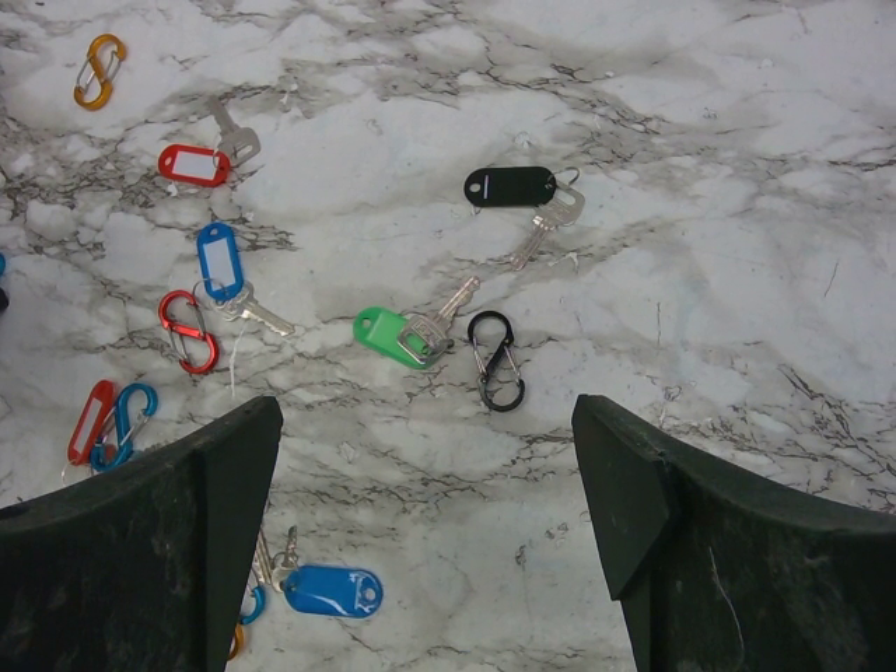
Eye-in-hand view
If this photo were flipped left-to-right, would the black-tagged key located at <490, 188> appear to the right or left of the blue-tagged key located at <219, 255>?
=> left
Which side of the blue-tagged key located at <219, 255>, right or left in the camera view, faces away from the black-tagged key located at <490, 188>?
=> left
